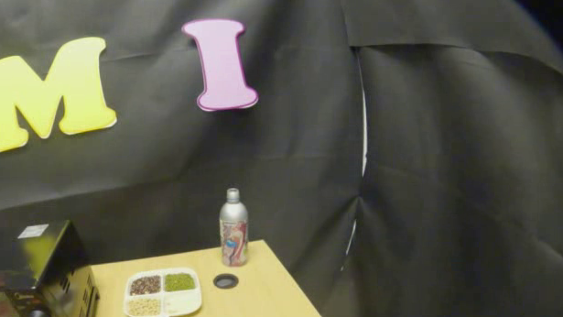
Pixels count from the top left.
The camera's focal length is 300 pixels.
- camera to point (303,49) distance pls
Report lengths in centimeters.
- 82.6 cm from the camera.
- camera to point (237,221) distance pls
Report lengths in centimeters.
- 59.7 cm from the camera.
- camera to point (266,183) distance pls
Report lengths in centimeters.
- 83.1 cm from the camera.
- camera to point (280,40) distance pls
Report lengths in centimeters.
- 79.9 cm from the camera.
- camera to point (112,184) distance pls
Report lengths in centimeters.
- 64.5 cm from the camera.
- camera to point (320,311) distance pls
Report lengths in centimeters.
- 103.3 cm from the camera.
